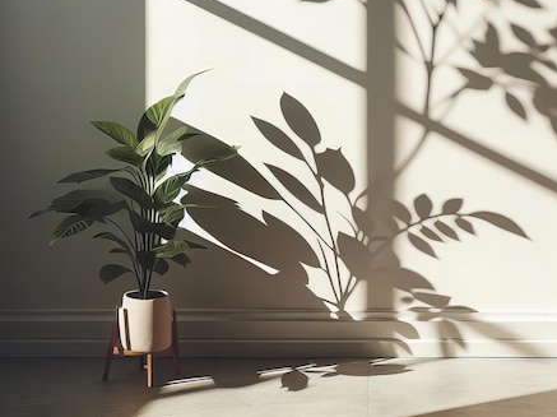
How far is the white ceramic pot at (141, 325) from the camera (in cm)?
318.6
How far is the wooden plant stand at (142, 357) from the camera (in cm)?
327.3
